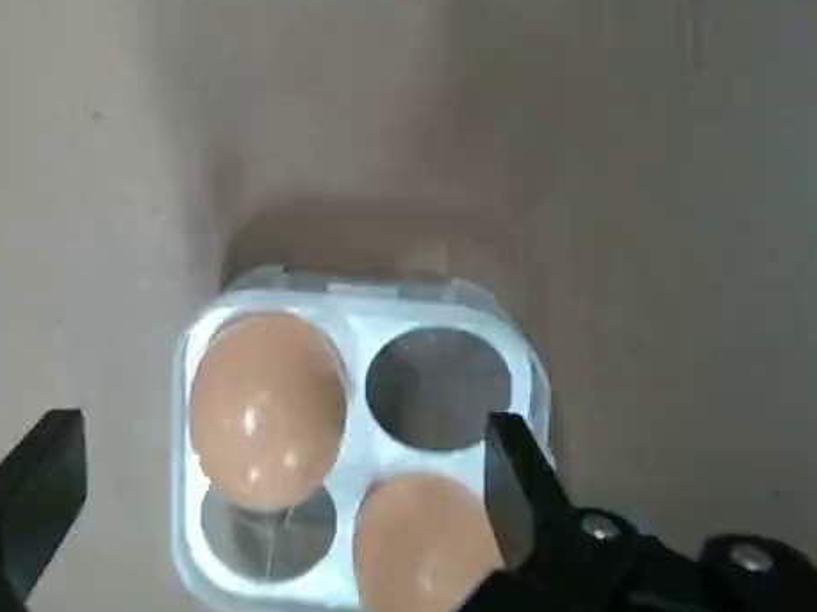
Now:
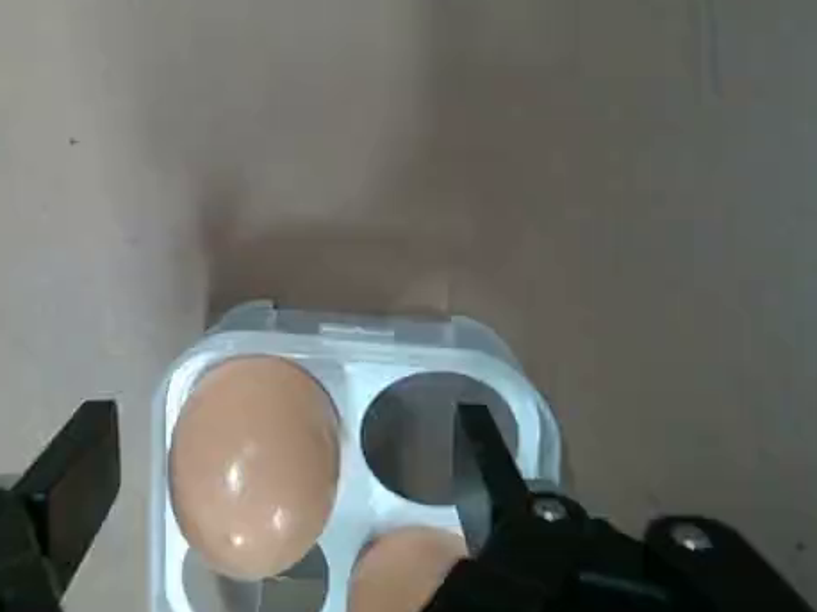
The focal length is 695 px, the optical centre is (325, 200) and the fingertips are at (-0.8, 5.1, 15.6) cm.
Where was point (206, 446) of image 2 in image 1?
[223, 394]
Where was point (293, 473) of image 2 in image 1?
[302, 419]
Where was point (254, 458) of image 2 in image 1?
[266, 404]
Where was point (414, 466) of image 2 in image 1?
[416, 414]
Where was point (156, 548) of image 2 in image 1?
[176, 489]
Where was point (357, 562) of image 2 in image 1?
[362, 505]
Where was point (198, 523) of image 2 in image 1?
[217, 462]
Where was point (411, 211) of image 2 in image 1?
[413, 180]
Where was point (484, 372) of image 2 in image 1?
[480, 327]
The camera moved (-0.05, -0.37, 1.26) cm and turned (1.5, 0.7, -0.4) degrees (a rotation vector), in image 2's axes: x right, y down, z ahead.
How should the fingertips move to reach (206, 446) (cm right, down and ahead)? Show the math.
Same point in image 1: (223, 394)
Lens distortion: small
Corrected for the turn = (223, 394) rotated by (-1.5, -0.7, 0.4) degrees = (212, 413)
Disparity in y = 413 - 446 = -33 px
Pixels from centre = 413 - 200 = 213 px
Depth = (focal length * move down - pixels from centre * move ahead) / disparity = (695 * (-0.37) - 213 * 1.26) / (-33) = (-257.15 - 268.38) / (-33) = -525.53 / (-33) = 15.9 cm
Right of the camera = (x - centre x) * depth / focal length = (206 - 325) * 15.9 / 695 = -2.7 cm
Down from the camera = (y - centre y) * depth / focal length = (446 - 200) * 15.9 / 695 = 5.6 cm
From the fingertips = (right, down, depth) - fingertips = (-2.7, 5.6, 15.9) - (-0.8, 5.1, 15.6) = (-1.9, 0.5, 0.3) cm
Between the fingers? yes
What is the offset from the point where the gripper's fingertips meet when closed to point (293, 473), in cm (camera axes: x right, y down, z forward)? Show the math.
Same point in image 1: (302, 419)
Lens distortion: small
Corrected for the turn = (302, 419) rotated by (-1.5, -0.7, 0.4) degrees = (292, 439)
Disparity in y = 439 - 473 = -34 px
Pixels from centre = 439 - 200 = 239 px
Depth = (focal length * move down - pixels from centre * move ahead) / disparity = (695 * (-0.37) - 239 * 1.26) / (-34) = (-257.15 - 301.14) / (-34) = -558.29 / (-34) = 16.4 cm
Right of the camera = (x - centre x) * depth / focal length = (293 - 325) * 16.4 / 695 = -0.8 cm
Down from the camera = (y - centre y) * depth / focal length = (473 - 200) * 16.4 / 695 = 6.4 cm
From the fingertips = (right, down, depth) - fingertips = (-0.8, 6.4, 16.4) - (-0.8, 5.1, 15.6) = (0.0, 1.3, 0.8) cm
Between the fingers? maybe
